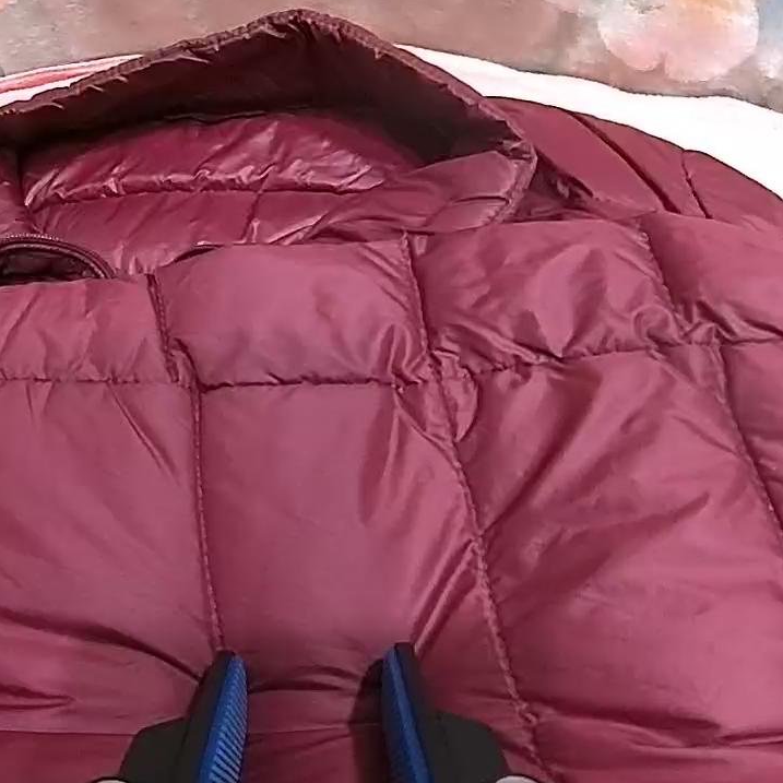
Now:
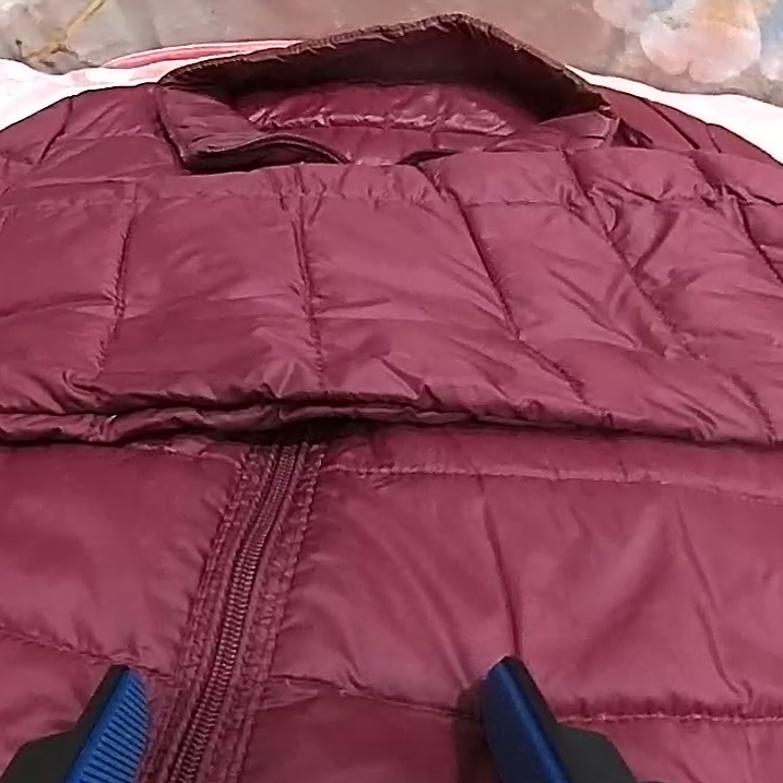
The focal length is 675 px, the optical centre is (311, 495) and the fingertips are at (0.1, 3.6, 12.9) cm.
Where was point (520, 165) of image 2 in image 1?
[322, 286]
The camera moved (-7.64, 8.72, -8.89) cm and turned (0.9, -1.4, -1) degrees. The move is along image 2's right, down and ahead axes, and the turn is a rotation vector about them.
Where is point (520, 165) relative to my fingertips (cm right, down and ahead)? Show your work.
Same point in image 1: (322, 286)
Lens distortion: too large to triangulate
Depth ~ 24.3 cm
Right of the camera ~ 8.6 cm
Down from the camera ~ -13.5 cm
From the fingertips = (right, down, depth) - fingertips = (8.6, -13.5, 24.3) - (0.1, 3.6, 12.9) = (8.5, -17.1, 11.4) cm
Would closing now pinch that exact spot? no
